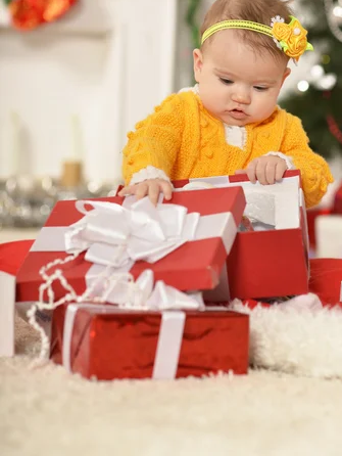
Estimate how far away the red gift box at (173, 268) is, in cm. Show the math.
Edge pixels: (21, 265), (227, 252)
True size ≈ 21.8 cm
Size in pixels = √((227 − 21)² + (265 − 252)²) = 206 px
Focal length ≈ 1470 px
Depth = focal length × true size / size in pixels = 1470 × 21.8 / 206 = 155.6 cm
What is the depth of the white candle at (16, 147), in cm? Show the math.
Edge pixels: (15, 112), (16, 175)
True size ≈ 15.2 cm
Size in pixels = √((16 − 15)² + (175 − 112)²) = 63 px
Depth = focal length × true size / size in pixels = 1470 × 15.2 / 63 = 354.7 cm
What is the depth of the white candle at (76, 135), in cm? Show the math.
Edge pixels: (76, 114), (76, 160)
True size ≈ 11.6 cm
Size in pixels = 160 − 114 = 46 px
Depth = focal length × true size / size in pixels = 1470 × 11.6 / 46 = 370.7 cm
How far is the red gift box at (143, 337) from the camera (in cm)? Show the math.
Edge pixels: (61, 339), (248, 347)
True size ≈ 18.7 cm
Size in pixels = √((248 − 61)² + (347 − 339)²) = 187 px
Depth = focal length × true size / size in pixels = 1470 × 18.7 / 187 = 147.0 cm
